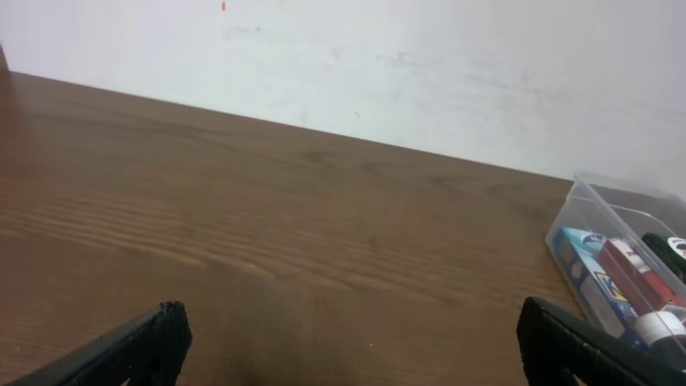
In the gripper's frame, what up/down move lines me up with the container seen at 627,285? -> Down 15.0 cm.
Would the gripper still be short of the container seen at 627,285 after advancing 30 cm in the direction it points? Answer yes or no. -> No.
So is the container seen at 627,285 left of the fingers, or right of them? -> right
